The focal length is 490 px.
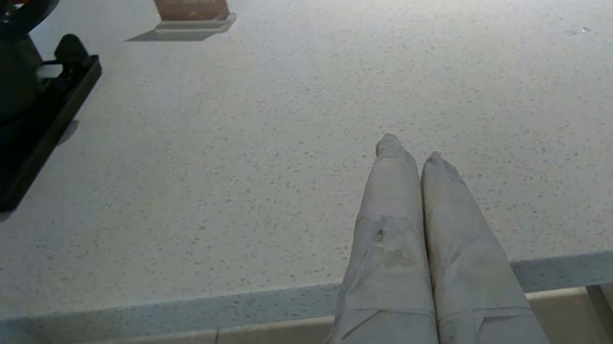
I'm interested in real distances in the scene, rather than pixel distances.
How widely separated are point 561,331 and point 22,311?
46.28 inches

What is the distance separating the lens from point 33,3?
18.82 inches

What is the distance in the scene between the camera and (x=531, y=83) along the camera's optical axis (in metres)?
0.444

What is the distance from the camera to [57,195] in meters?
0.450

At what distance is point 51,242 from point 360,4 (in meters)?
0.444

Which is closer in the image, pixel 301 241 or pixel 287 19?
pixel 301 241

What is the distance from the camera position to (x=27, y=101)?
519mm

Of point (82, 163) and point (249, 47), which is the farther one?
point (249, 47)

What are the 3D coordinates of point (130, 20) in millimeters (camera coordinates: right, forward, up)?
(-234, 727, 205)

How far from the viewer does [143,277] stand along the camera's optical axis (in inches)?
14.01

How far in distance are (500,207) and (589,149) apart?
100 millimetres

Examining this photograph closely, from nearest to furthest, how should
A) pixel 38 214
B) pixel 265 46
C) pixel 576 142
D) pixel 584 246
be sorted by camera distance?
1. pixel 584 246
2. pixel 576 142
3. pixel 38 214
4. pixel 265 46

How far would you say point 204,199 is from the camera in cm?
40.6

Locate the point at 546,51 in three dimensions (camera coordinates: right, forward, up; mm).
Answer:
(246, 483, 124)

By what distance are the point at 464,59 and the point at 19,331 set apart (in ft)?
1.460

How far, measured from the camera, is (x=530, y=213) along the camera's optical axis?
12.92 inches

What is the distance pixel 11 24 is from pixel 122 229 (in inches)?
8.85

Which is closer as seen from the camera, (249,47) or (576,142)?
(576,142)

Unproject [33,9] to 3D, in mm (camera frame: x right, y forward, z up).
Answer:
(-235, 479, 141)

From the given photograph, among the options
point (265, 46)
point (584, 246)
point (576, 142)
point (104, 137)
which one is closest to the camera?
point (584, 246)

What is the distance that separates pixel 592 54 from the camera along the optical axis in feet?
1.521

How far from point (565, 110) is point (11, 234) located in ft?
1.532

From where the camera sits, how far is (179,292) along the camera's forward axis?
1.113 ft
